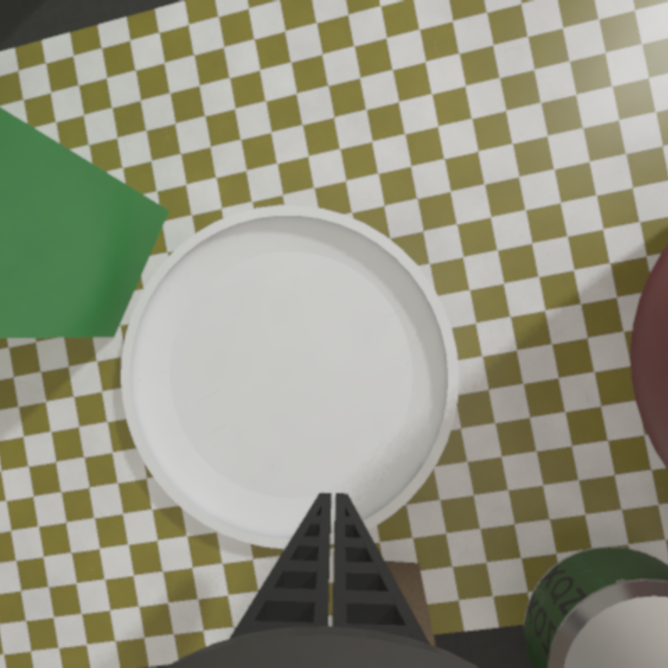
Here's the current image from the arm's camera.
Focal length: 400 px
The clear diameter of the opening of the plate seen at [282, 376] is 162 millimetres.
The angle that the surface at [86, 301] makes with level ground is 90 degrees.
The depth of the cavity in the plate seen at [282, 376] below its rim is 11 millimetres.
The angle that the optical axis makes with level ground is 84 degrees.
